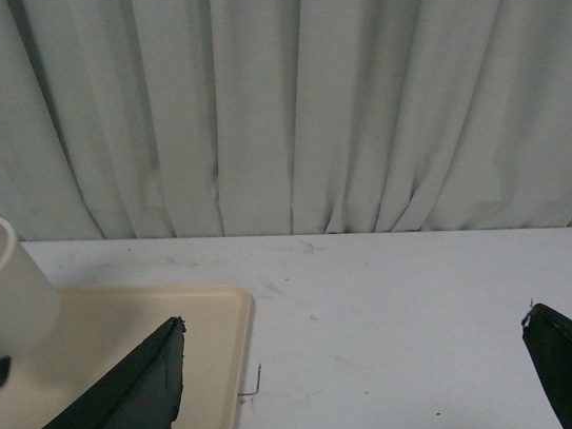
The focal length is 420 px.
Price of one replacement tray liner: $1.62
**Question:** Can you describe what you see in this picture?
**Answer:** A white table with some dark marks stands in front of a pale grey curtain, with a flat beige tray-like item and part of a rounded white object at the left, and my dark gripper fingers showing near the bottom.

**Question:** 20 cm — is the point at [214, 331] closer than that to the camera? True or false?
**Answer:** false

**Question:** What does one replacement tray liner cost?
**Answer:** $1.62

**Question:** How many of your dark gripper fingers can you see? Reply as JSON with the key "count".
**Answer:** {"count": 2}

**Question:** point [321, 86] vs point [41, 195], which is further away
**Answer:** point [41, 195]

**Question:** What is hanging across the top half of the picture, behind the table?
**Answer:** A grey curtain

